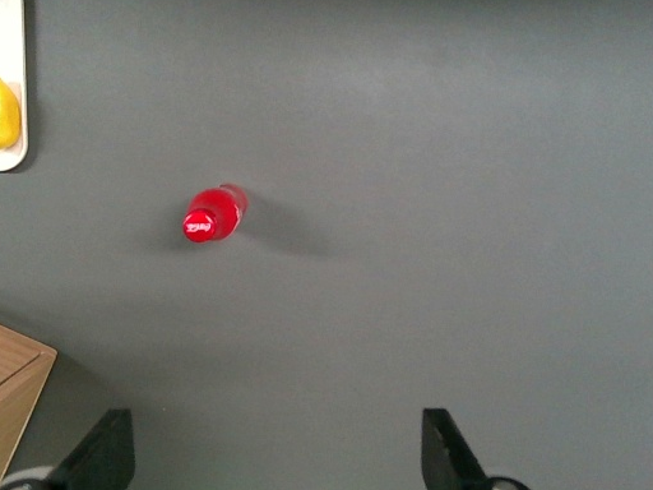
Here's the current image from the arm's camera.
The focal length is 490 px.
Relative to the camera, the spot at (418, 294) sits at a depth of twenty-five inches.
The spot at (174, 7) lies at roughly twenty-two inches from the camera.
Along the camera's viewing axis, the spot at (617, 267) is twenty-six inches out.
